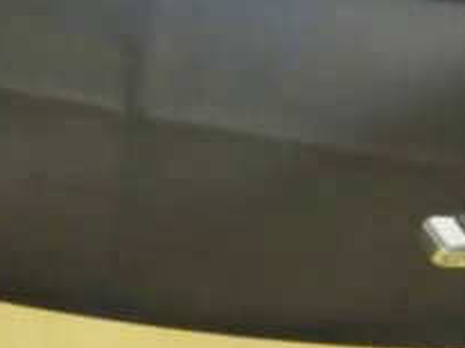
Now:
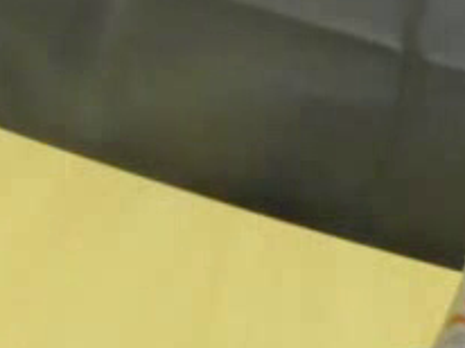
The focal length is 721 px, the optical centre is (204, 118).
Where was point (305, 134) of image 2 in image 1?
[38, 211]
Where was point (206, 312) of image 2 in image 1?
out of view
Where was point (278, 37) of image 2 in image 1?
out of view
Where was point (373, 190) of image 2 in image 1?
[124, 263]
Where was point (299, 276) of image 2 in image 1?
out of view
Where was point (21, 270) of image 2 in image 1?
out of view
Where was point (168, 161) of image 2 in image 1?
out of view
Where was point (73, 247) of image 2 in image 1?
out of view
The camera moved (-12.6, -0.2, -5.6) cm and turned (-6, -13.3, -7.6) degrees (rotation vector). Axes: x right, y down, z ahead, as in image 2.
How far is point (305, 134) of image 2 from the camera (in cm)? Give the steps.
In image 1: (38, 211)
Lens distortion: too large to triangulate
Depth by eye ≈ 83.5 cm
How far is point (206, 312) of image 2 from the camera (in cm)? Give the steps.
In image 1: out of view, so can't triangulate
Depth by eye ≈ 58.1 cm
